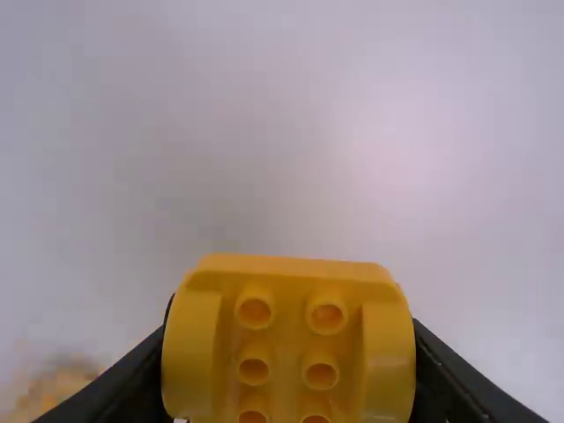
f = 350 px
### is the camera less than 5 cm away from the yellow block at (288, 339)
(Y/N)
N

### Check whether the distance from the camera to the surface at (267, 241) is below 45 cm. (Y/N)
Y

### Depth estimate for the surface at (174, 155), please.
Somewhere near 21.1 cm.

